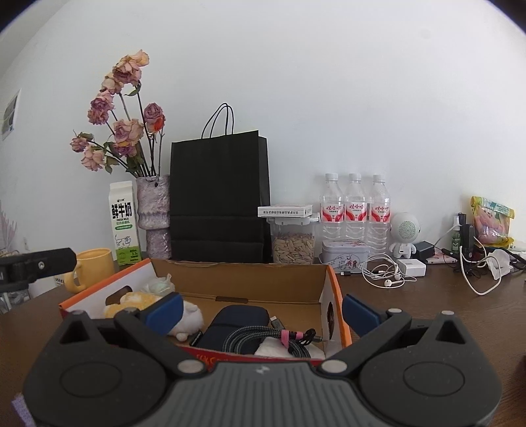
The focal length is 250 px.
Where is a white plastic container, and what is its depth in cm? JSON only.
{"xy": [293, 235], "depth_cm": 56.4}
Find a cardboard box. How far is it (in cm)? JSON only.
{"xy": [304, 295], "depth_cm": 39.2}
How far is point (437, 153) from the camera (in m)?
0.540
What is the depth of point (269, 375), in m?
0.052
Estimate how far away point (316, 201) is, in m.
0.644
